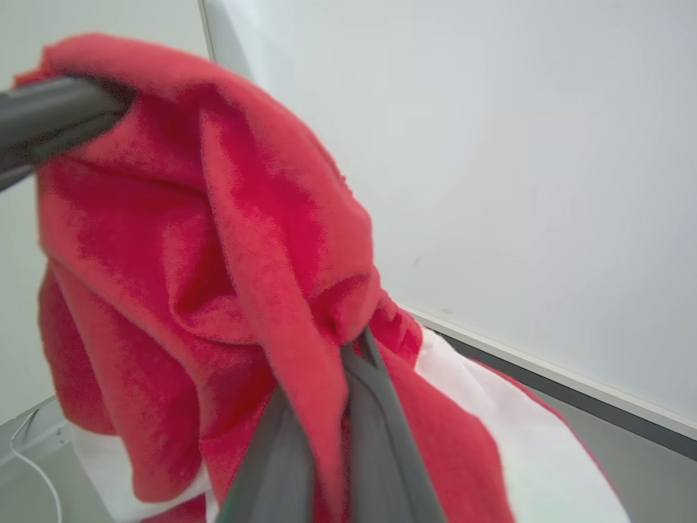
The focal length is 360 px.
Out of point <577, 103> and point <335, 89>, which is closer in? I'd say point <577, 103>.
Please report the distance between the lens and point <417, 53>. It's about 48.0 cm away.
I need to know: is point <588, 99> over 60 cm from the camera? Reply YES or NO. NO.
